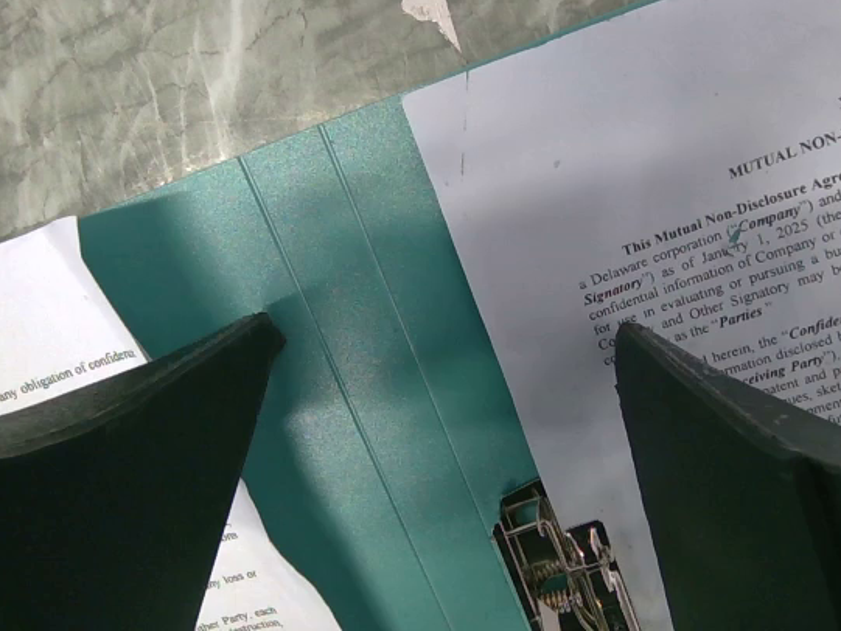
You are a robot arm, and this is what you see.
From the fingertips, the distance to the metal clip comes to 0.075 metres.
